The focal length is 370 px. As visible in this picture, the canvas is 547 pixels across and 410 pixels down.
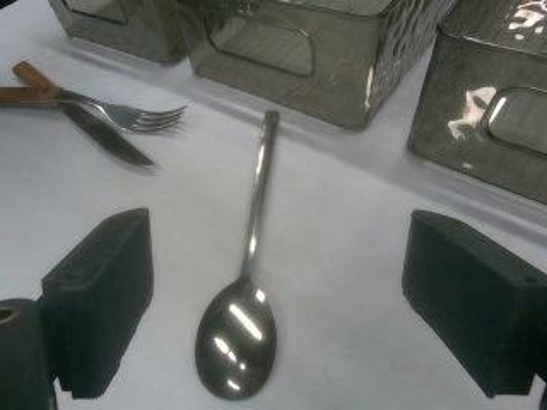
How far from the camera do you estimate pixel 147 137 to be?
259 mm

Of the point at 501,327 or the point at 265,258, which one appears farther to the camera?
the point at 265,258

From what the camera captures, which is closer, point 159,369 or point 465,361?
point 465,361

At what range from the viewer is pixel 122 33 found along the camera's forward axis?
30.7 centimetres

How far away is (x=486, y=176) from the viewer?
0.683ft

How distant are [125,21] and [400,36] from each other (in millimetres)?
212

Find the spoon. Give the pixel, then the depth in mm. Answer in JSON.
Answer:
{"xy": [245, 282], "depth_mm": 186}

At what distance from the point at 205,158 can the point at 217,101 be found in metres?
0.06

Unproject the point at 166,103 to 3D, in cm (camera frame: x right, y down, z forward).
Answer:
(-8.2, -7.8, 28.0)

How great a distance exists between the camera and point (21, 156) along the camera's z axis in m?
0.26

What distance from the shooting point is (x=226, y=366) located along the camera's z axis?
0.16 meters

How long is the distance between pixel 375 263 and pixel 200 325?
9.1 centimetres

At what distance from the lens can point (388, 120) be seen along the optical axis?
0.820ft

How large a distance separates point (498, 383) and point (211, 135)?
217 mm

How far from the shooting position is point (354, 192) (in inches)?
8.55

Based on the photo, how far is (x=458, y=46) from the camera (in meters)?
0.17

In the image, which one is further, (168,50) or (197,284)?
(168,50)

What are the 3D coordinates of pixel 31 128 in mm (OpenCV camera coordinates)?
(-189, -59, 274)
